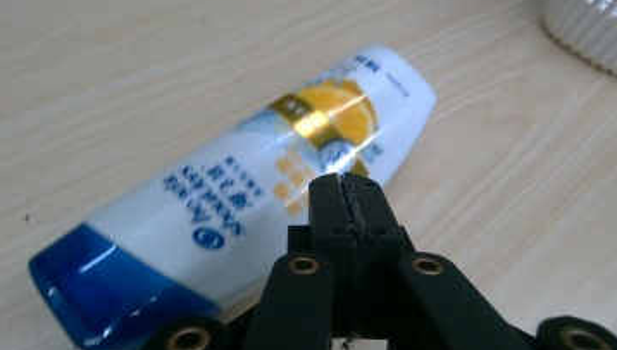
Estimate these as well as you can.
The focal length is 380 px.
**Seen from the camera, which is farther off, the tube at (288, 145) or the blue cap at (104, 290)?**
the tube

